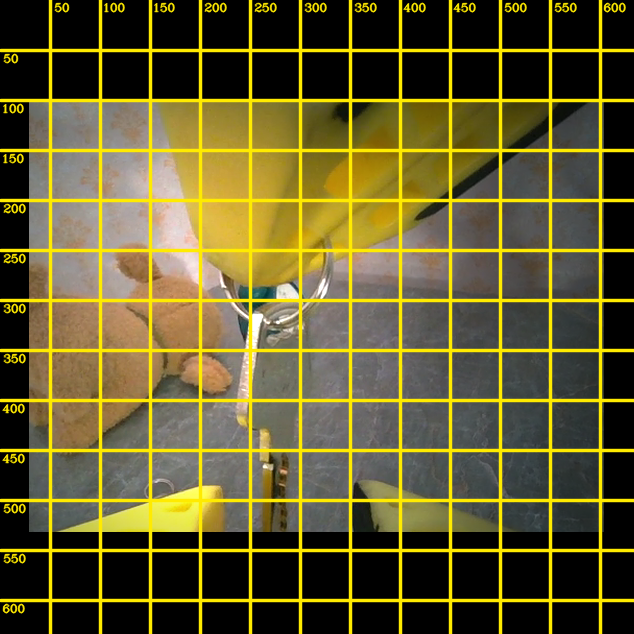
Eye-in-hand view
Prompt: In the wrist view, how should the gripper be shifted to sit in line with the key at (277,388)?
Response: Left: 0.2 centimeters, up: 3.0 centimeters.

